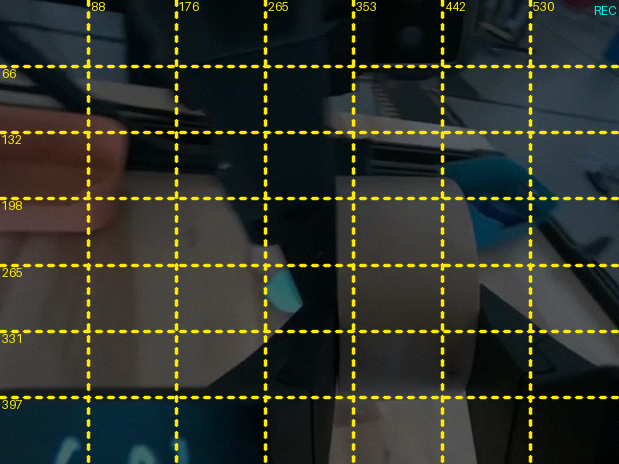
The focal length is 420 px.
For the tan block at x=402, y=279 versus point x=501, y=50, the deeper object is point x=501, y=50.
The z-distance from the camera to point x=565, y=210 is 2.28 m.
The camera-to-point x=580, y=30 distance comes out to 4.82 m.
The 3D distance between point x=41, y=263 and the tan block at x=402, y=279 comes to 0.34 m.
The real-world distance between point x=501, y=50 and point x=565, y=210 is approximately 2.60 m.
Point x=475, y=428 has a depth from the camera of 0.07 m.
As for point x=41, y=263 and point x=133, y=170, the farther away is point x=133, y=170.
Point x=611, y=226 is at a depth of 2.27 m.
